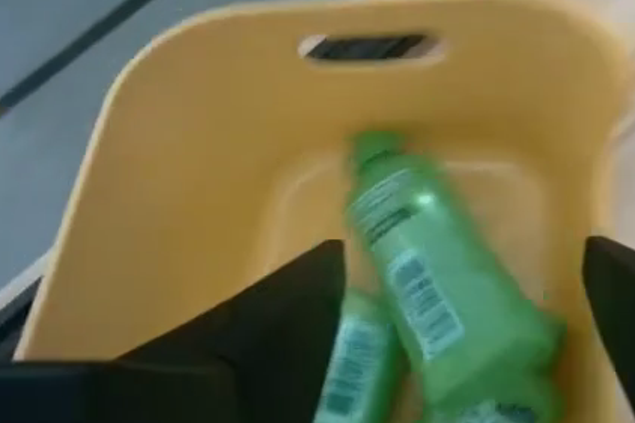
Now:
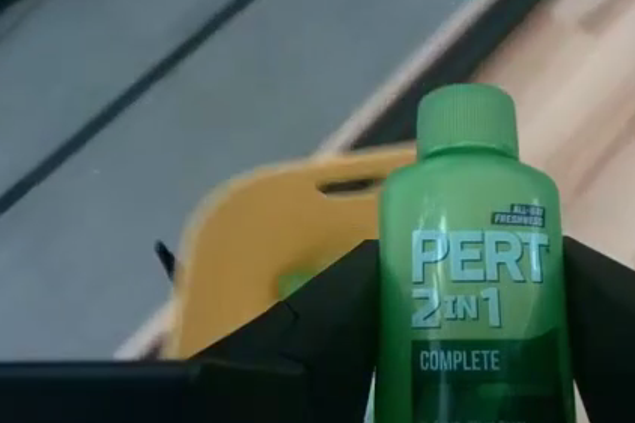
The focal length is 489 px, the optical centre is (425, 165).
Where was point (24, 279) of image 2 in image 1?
[55, 165]
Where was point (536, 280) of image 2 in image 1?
moved
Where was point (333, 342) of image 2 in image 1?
on the gripper
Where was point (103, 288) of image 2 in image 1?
hidden
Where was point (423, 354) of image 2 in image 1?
moved
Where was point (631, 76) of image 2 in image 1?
out of view
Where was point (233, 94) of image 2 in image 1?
out of view
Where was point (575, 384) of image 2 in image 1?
on the gripper
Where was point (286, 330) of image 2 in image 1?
on the gripper
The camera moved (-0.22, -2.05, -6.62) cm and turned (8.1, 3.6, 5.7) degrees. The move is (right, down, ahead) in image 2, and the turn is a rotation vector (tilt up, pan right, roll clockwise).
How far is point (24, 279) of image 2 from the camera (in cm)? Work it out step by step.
In image 1: (55, 165)
Lens distortion: small
Without the rotation = (55, 165) rotated by (-8.1, -3.6, -5.7) degrees = (3, 277)
Shift in x = 3 - 24 = -21 px
Pixels from centre = 3 - 425 = -422 px
Depth = (focal length * move right - pixels from centre * move ahead) / shift = (489 * (-0.22) - (-422) * (-6.62)) / (-21) = (-107.58 - 2793.64) / (-21) = -2901.22 / (-21) = 138.2 cm
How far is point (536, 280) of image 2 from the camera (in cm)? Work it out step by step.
In image 1: it moved, so can't triangulate
Estimated depth: about 9.1 cm
